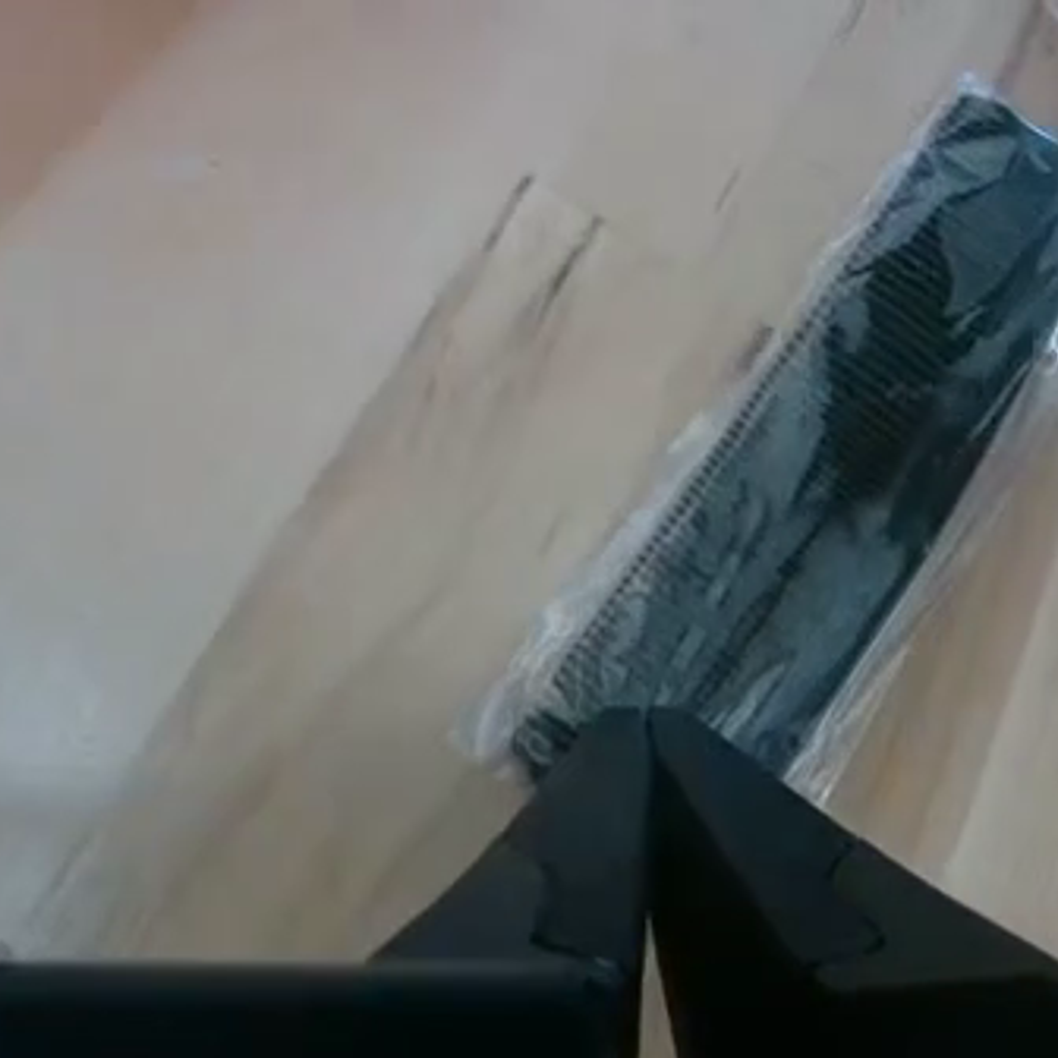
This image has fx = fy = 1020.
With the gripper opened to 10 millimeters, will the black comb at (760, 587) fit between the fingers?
no
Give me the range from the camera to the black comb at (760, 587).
I'd estimate 99 millimeters.
